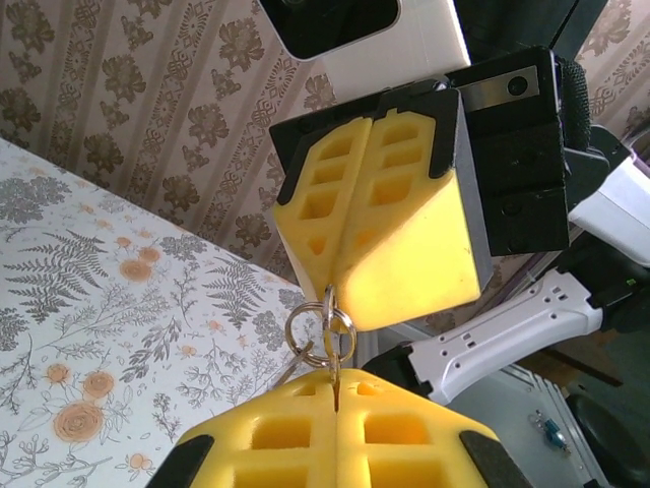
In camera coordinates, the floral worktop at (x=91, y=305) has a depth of 46.0 centimeters.
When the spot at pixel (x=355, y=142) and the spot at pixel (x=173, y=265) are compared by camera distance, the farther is the spot at pixel (x=173, y=265).
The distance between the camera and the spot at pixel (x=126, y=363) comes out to 43.2 centimeters.
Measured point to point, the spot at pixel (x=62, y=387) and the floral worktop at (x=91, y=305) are 10.6 centimeters apart.
